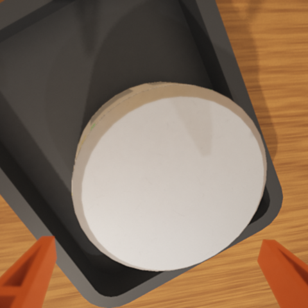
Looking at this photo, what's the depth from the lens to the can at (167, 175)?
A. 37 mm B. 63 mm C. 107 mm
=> C.
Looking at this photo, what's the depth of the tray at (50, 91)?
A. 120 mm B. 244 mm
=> A.
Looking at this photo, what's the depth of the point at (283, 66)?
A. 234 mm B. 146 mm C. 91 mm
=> B.
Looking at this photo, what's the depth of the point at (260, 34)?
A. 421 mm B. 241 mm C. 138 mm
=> C.
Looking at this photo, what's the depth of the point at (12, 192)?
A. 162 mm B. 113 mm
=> B.
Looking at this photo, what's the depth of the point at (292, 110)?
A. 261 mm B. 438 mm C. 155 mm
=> C.
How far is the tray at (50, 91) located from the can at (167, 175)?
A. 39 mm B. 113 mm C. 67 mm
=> C.
